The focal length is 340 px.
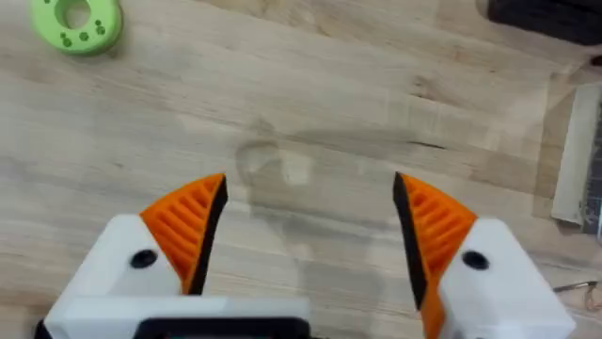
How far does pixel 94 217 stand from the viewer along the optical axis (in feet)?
1.362

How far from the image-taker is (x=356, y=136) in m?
0.444

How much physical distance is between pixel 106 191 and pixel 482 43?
51.3 cm

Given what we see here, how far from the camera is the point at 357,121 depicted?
443 mm

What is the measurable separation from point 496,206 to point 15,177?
606 mm

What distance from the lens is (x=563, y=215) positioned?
0.459 meters

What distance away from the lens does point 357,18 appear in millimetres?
436

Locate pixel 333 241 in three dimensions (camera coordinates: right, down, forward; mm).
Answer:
(37, 100, 448)

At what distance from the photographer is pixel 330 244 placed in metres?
0.448

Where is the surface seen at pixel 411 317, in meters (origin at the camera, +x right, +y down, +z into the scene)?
(0.144, 0.206, 0.464)

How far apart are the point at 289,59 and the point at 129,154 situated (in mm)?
227

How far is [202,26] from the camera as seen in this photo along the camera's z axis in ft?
1.368

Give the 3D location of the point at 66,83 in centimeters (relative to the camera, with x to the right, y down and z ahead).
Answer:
(-28.0, -9.6, 40.4)

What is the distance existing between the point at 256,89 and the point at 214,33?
0.083 m

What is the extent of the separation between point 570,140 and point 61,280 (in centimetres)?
68.0

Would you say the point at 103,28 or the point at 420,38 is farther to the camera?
the point at 420,38

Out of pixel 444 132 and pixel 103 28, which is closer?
pixel 103 28

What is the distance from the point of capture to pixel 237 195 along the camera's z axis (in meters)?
0.432

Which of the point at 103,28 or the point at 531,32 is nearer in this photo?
the point at 103,28

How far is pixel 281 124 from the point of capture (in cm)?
43.3

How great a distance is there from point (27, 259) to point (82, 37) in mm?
270
